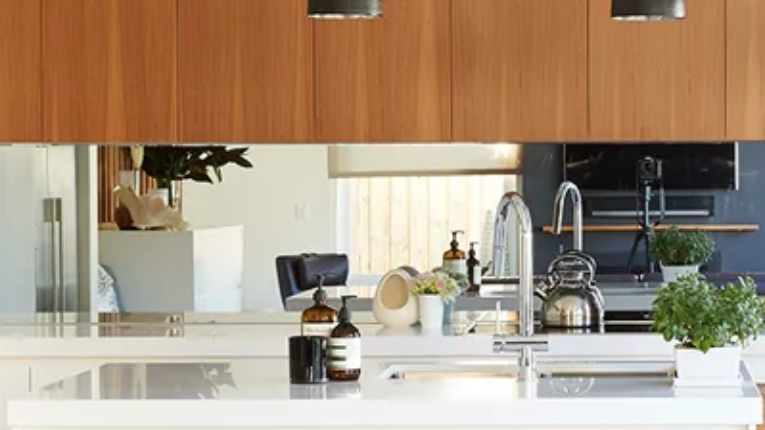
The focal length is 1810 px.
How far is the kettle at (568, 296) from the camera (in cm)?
552.7
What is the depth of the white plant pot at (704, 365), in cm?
414.1
